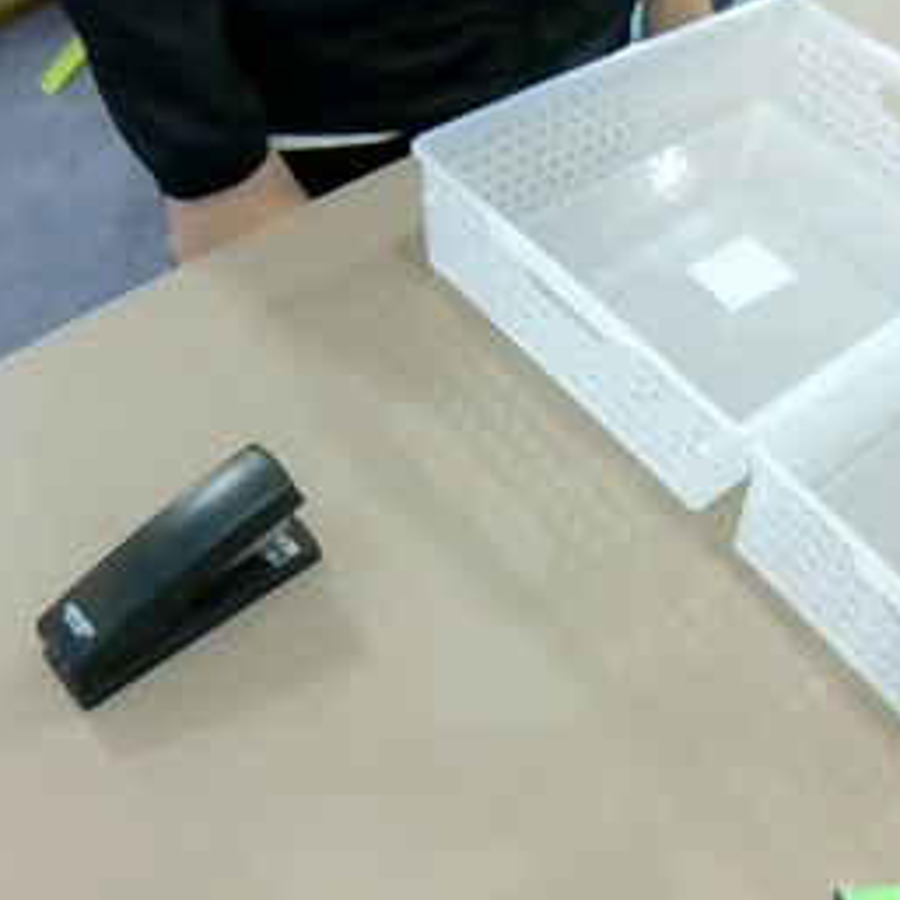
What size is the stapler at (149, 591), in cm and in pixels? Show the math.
True size ~ 11.6 cm
Edge pixels: (45, 661), (299, 492)
Size in pixels = sqrt((299 - 45)**2 + (661 - 492)**2) = 305 px
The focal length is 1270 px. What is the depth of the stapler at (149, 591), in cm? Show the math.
Depth = focal length * true size / size in pixels = 1270 * 11.6 / 305 = 48.3 cm
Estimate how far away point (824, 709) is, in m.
0.509
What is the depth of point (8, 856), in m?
0.461
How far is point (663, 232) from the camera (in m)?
0.648
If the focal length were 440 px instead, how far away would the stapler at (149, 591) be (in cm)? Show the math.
Depth = focal length * true size / size in pixels = 440 * 11.6 / 305 = 16.7 cm
